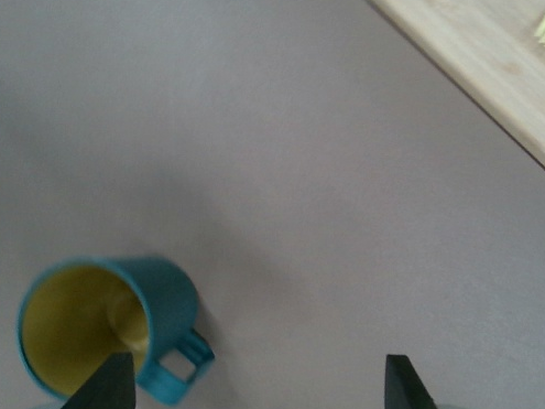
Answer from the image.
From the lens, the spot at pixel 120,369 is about 13.8cm away.
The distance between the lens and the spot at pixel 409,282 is 31.1cm.
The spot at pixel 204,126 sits 34.4cm from the camera.
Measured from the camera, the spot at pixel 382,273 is 31.4cm away.
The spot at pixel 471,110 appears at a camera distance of 31.6cm.
